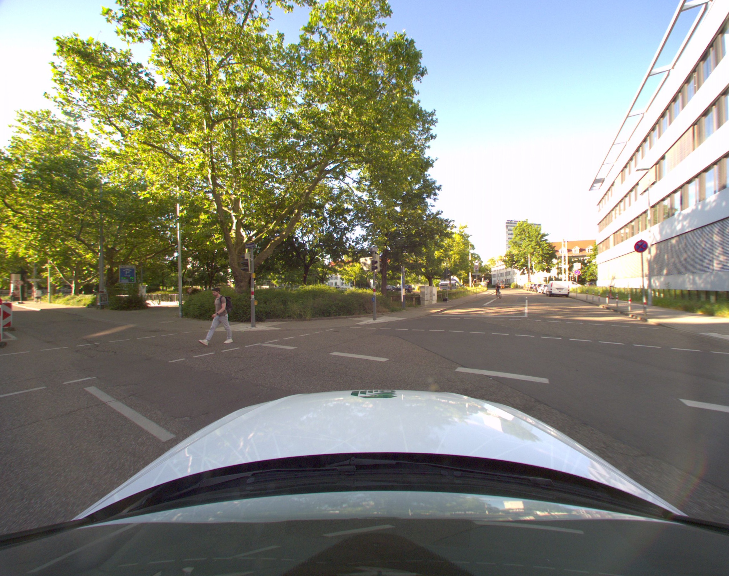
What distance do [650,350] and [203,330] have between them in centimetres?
1422

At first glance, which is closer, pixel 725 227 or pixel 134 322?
pixel 134 322

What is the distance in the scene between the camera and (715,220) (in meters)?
17.0

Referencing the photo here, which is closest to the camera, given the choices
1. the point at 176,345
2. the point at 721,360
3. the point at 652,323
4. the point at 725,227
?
the point at 721,360

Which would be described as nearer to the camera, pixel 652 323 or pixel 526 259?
pixel 652 323

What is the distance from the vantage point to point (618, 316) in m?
13.2

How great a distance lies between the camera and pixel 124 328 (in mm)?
12067

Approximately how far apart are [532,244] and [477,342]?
77.2m

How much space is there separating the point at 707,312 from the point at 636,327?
19.2 feet

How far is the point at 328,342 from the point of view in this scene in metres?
8.02

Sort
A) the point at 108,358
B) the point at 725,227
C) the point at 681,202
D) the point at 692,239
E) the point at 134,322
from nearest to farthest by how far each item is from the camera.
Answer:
the point at 108,358
the point at 134,322
the point at 725,227
the point at 692,239
the point at 681,202

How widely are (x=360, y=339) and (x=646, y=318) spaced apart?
1285 cm

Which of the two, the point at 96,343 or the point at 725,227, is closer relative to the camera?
the point at 96,343

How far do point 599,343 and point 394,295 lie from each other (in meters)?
14.5

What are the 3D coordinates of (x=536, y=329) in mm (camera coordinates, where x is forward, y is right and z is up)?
(9260, 5675, -1432)

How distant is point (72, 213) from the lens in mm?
17911

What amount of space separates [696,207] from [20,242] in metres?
63.1

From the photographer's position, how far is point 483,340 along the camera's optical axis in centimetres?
752

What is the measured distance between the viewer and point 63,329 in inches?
469

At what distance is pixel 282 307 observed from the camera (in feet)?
43.7

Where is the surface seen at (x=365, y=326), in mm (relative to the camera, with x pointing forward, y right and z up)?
(11171, -158, -1636)

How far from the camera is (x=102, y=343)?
8.46 metres

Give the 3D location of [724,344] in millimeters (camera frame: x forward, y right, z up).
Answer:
(7142, 9290, -1499)
